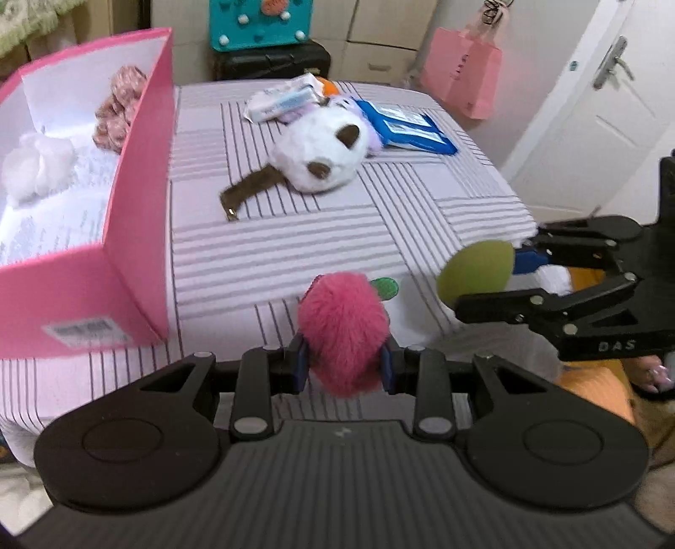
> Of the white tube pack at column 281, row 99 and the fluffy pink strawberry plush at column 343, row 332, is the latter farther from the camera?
No.
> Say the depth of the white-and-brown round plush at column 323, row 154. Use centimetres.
About 23.5 centimetres.
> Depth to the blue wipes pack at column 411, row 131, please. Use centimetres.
About 34.3 centimetres.
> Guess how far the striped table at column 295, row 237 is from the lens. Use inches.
About 9.8 inches.
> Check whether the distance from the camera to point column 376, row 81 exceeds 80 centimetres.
Yes.
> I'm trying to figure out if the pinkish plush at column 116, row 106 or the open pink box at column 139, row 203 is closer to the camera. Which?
The open pink box.
